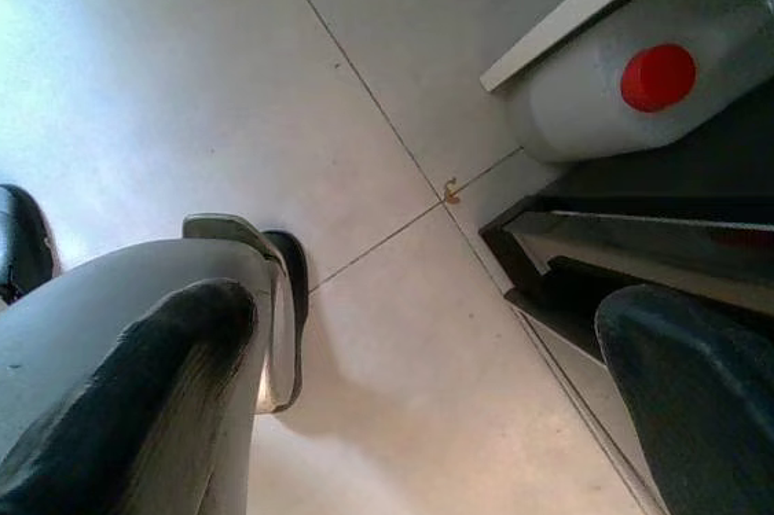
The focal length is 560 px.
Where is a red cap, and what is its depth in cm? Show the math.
Location: (656, 78)
Endpoints: (644, 50), (671, 105)
Size in the image = √((671 - 644)² + (105 - 50)²) = 61 px
Actual size ≈ 4.3 cm
Depth = focal length × actual size / size in the image = 560 × 4.3 / 61 = 39.5 cm
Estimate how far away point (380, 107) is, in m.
0.60
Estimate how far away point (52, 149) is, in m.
0.57
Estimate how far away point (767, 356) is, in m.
0.07
